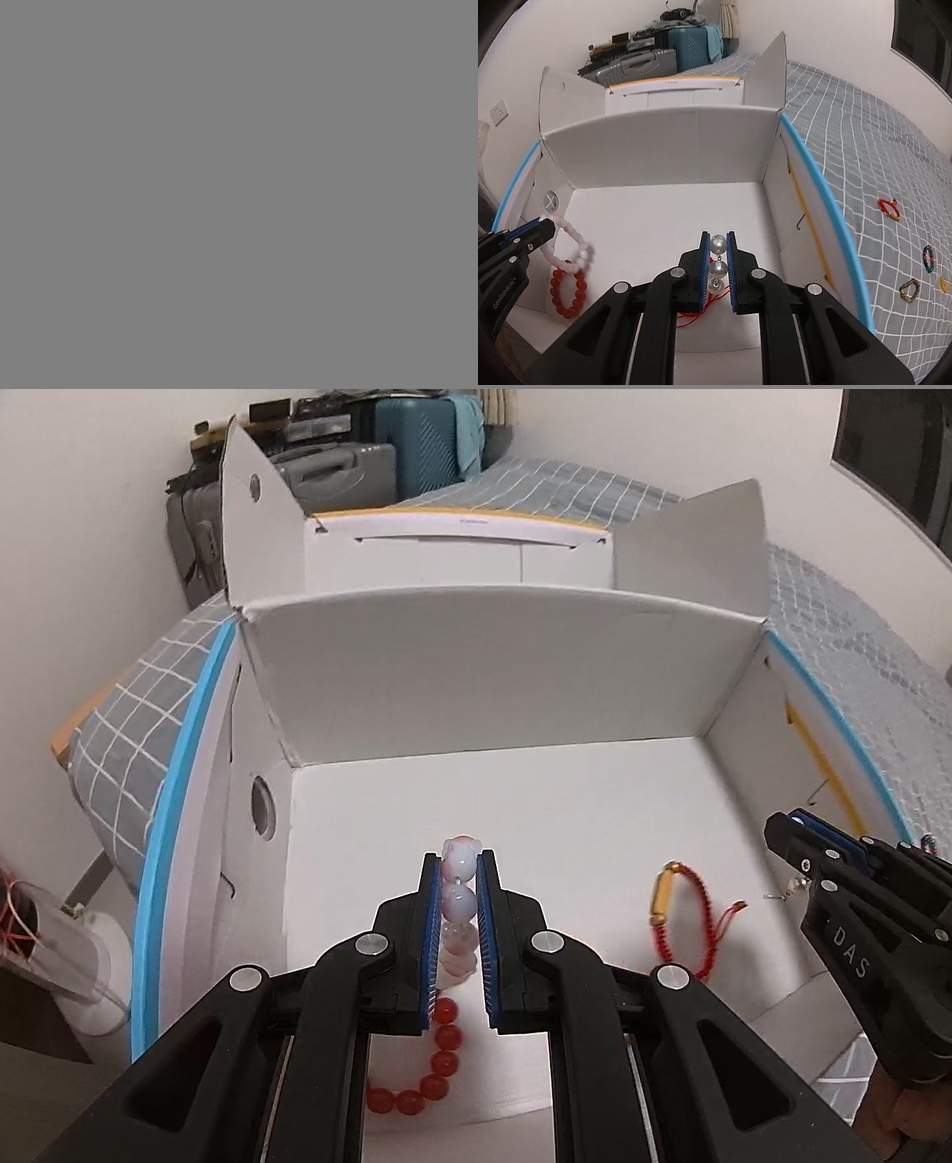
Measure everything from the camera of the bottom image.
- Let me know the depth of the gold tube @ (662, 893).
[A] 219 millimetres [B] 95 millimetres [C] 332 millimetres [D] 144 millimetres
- A
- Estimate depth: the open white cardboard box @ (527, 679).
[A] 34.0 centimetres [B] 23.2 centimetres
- B
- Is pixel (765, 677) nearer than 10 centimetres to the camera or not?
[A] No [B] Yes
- A
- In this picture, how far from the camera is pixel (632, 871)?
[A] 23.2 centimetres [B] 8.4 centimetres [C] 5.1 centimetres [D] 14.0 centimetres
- A
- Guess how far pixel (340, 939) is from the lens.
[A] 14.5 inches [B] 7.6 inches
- B
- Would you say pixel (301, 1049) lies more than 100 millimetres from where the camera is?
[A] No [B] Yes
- A
